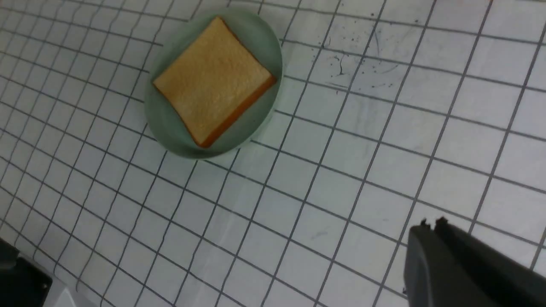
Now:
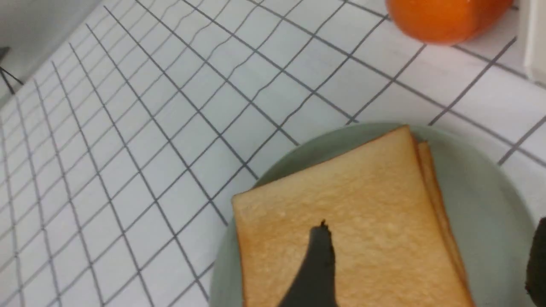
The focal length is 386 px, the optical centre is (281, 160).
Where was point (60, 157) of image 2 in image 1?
[6, 133]
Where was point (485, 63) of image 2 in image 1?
out of view
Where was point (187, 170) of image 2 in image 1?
[108, 91]
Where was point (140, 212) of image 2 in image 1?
[88, 129]
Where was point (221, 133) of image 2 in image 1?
[120, 60]
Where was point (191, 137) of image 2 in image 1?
[101, 72]
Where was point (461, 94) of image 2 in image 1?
out of view
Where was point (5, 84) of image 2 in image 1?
out of view
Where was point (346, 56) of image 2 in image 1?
out of view
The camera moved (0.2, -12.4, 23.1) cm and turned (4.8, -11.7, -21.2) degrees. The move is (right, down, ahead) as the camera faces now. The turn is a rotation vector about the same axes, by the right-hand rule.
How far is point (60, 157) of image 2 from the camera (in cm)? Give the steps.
Same point in image 1: (6, 133)
Lens distortion: small
With the camera's turn undone = (6, 133) rotated by (-4.8, 11.7, 21.2) degrees = (130, 93)
Shift in x = 130 - 60 = 70 px
Pixels from centre = 130 - 281 = -151 px
Depth = (focal length * move right - pixels from centre * move ahead) / shift = (386 * 0.2 - (-151) * 23.1) / 70 = (77.2 - (-3488.1)) / 70 = 3565.3 / 70 = 50.9 cm
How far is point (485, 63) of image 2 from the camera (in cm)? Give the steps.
Same point in image 1: out of view, so can't triangulate
Depth ≈ 26.9 cm
